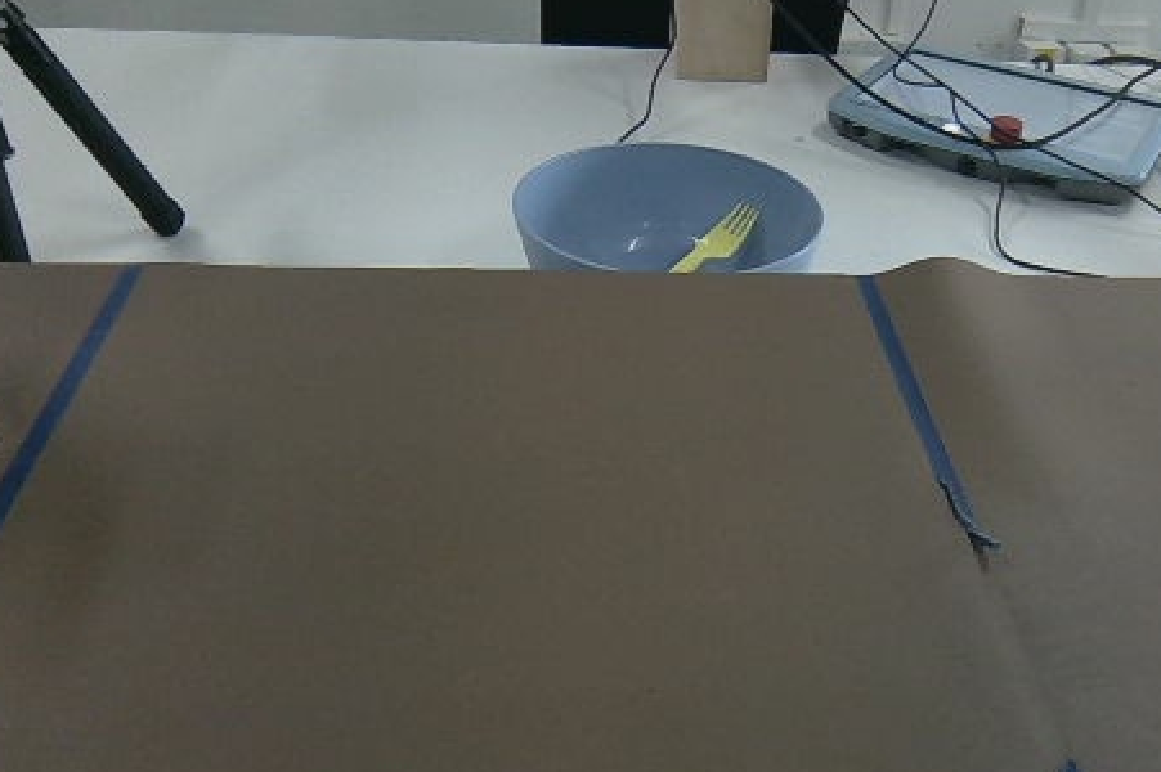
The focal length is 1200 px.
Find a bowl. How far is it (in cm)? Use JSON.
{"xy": [606, 207], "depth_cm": 81.5}
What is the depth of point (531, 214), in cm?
75.7
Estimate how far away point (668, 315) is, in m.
0.640
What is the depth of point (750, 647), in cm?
45.6
